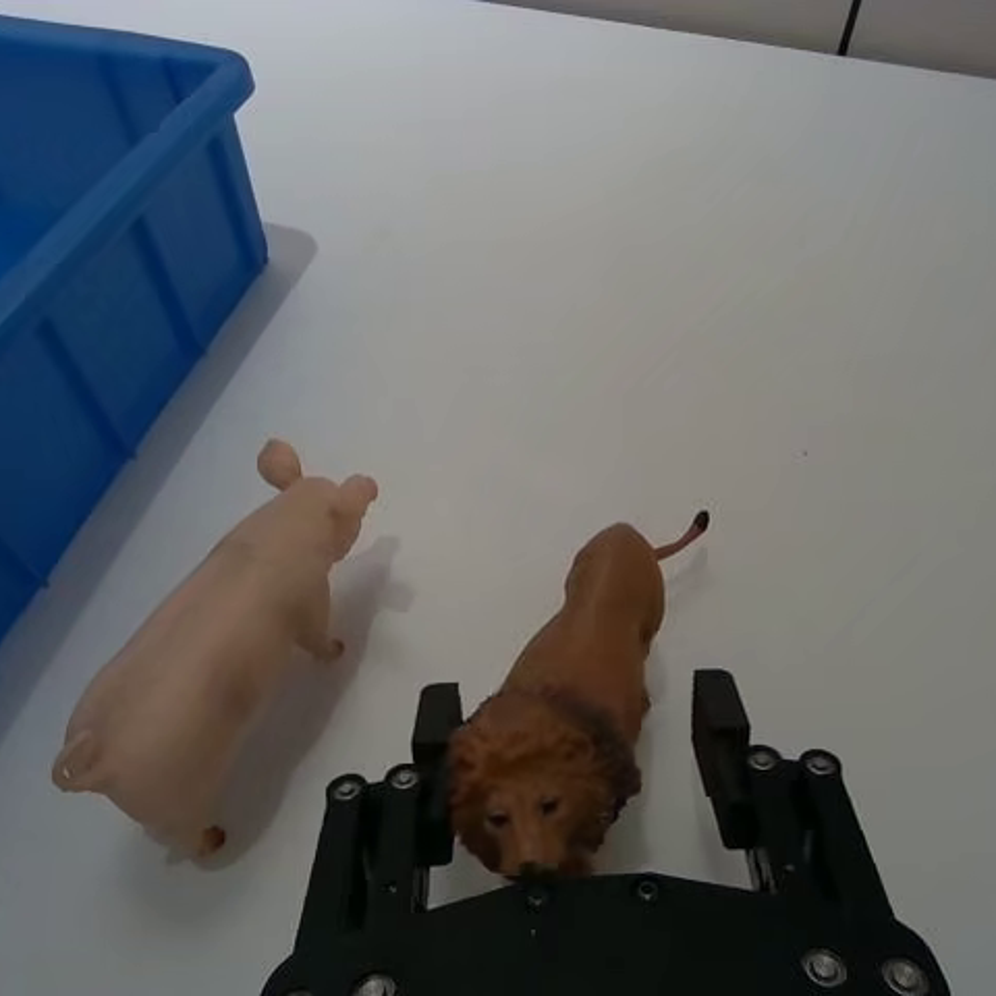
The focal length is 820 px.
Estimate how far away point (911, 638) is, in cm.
22.3
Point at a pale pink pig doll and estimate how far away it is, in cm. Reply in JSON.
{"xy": [158, 725], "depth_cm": 15.4}
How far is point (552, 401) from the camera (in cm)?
27.4
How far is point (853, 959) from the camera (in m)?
0.099
